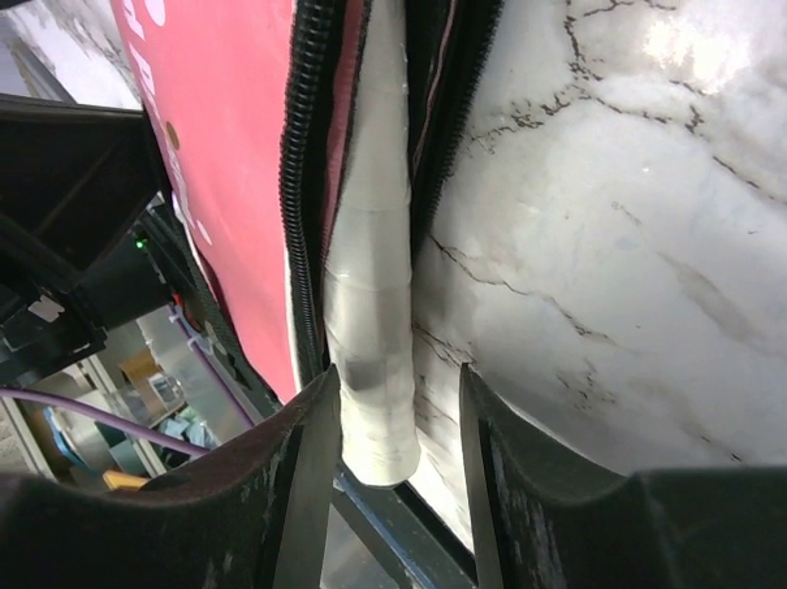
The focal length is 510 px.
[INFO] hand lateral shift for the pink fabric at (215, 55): 36 millimetres left
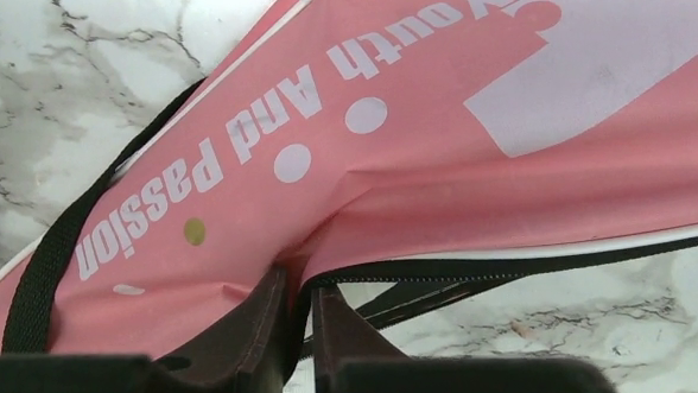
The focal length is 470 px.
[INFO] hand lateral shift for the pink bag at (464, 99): 49 millimetres right
